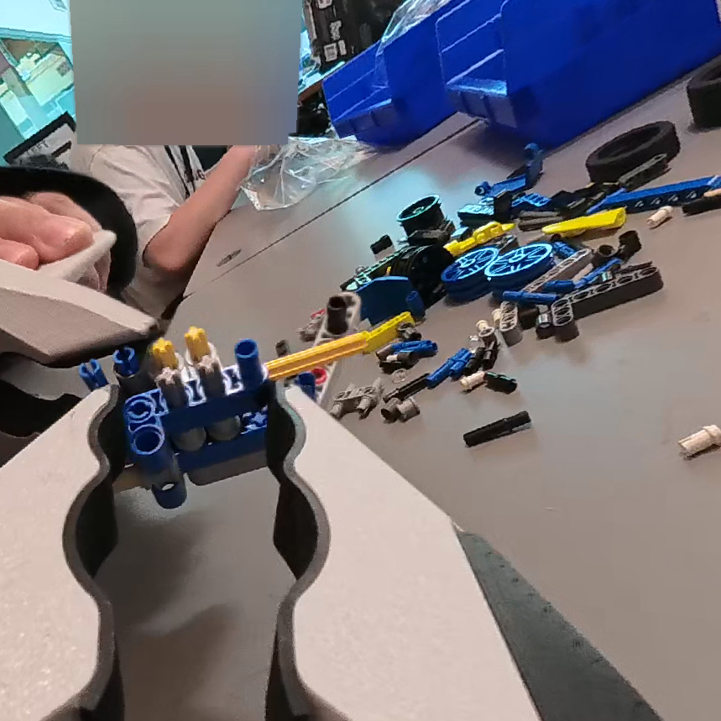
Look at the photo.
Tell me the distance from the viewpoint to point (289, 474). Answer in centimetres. 10.4 cm
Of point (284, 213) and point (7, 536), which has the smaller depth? Point (7, 536)
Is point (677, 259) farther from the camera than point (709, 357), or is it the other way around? Point (677, 259)
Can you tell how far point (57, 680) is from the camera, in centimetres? 6.2 cm
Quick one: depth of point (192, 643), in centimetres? 23.7 cm
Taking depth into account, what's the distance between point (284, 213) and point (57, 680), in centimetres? 86.7 cm
